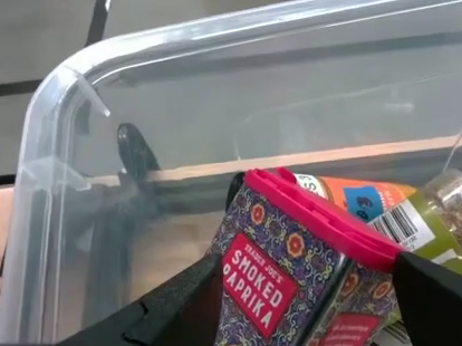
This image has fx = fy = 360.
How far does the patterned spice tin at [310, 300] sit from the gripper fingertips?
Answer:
Close to 1.2 cm.
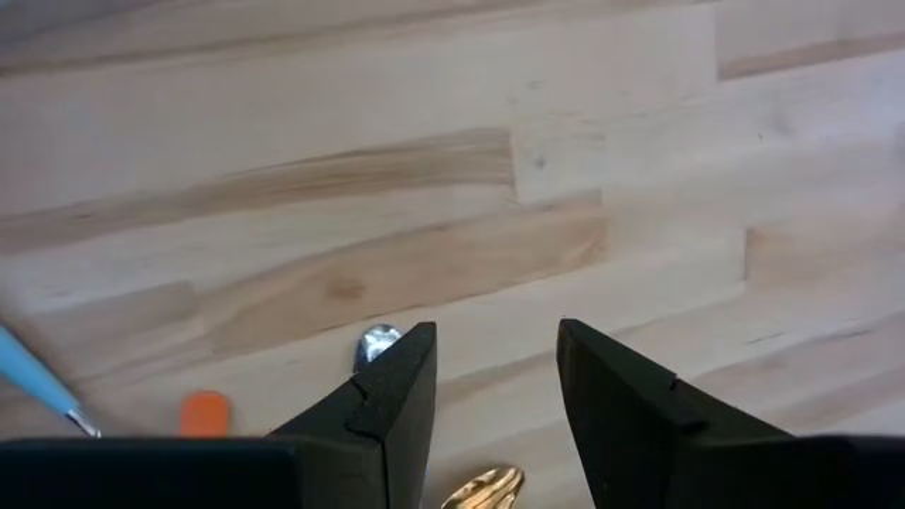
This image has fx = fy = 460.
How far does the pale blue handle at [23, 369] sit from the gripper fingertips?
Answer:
Close to 22.1 cm.
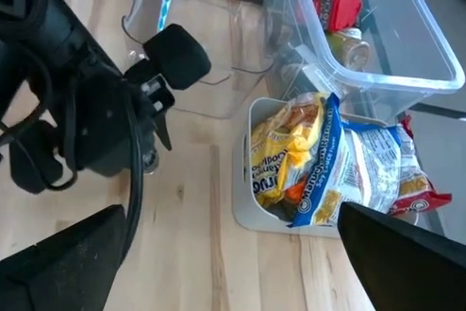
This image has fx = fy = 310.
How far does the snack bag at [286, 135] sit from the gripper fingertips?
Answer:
Close to 21.6 cm.
